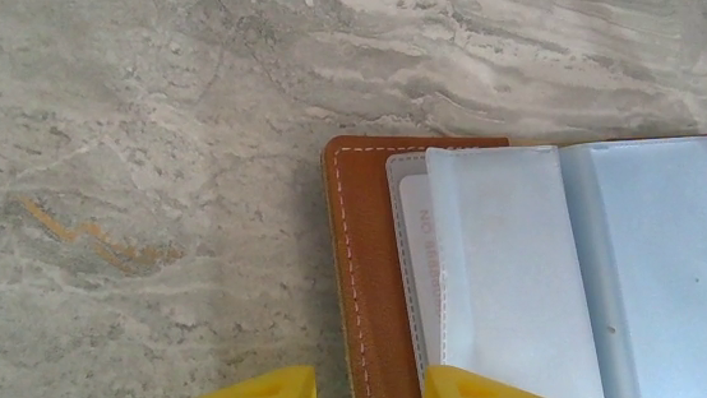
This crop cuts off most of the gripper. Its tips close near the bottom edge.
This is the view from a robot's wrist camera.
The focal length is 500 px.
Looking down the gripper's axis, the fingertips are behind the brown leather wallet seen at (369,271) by 1 in.
